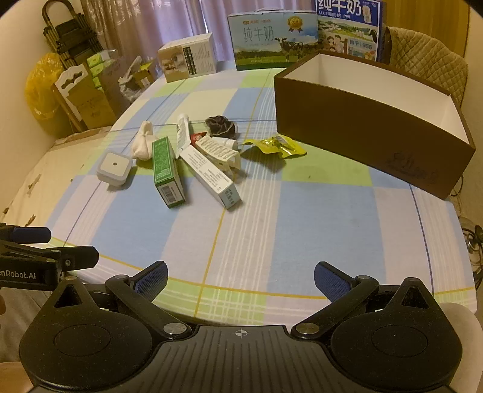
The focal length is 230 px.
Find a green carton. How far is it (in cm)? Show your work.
Location: (166, 170)
Edges: (153, 176), (177, 170)
Apparent size = √((177 - 153)² + (176 - 170)²) = 25 px
Real size ≈ 3.5 cm
Distance = focal length × real size / apparent size = 230 × 3.5 / 25 = 32.2 cm
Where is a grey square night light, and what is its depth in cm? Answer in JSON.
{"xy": [114, 168], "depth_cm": 37.3}
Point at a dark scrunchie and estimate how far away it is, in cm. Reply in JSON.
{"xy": [220, 125], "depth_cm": 40.1}
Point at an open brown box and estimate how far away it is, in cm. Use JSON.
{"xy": [368, 136], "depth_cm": 29.8}
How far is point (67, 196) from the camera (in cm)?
40.9
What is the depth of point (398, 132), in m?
0.257
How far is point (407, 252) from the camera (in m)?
0.240
